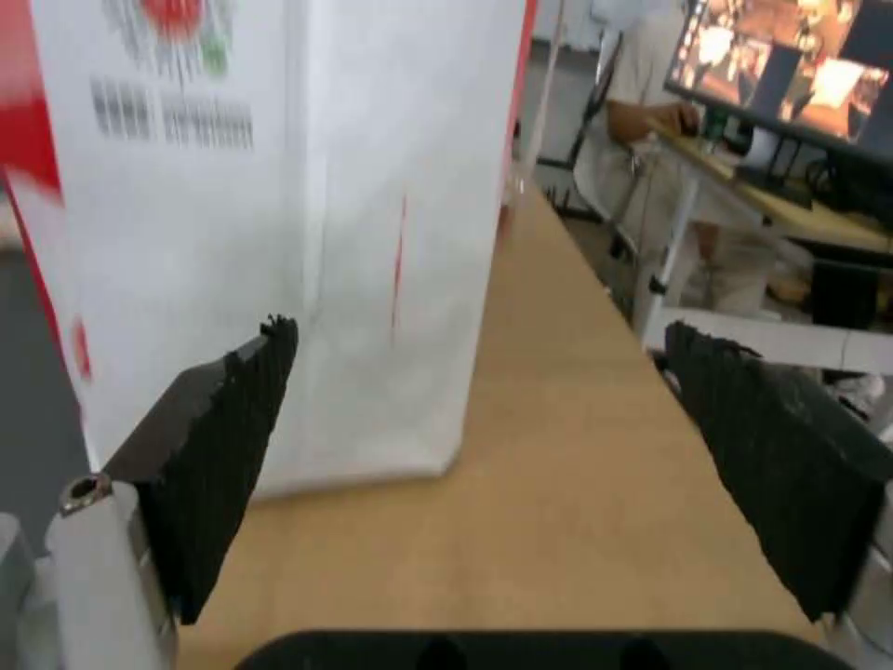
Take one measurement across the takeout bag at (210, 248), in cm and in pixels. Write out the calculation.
Real size ≈ 20.8 cm
Edge pixels: (31, 248), (492, 248)
Apparent size = 492 − 31 = 461 px
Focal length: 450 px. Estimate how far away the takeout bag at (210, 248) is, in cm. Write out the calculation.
Distance = focal length × real size / apparent size = 450 × 20.8 / 461 = 20.3 cm
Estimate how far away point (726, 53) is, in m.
1.039
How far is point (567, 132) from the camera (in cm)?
307.6
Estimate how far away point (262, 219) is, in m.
0.203
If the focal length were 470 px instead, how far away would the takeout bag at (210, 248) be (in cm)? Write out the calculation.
Distance = focal length × real size / apparent size = 470 × 20.8 / 461 = 21.2 cm
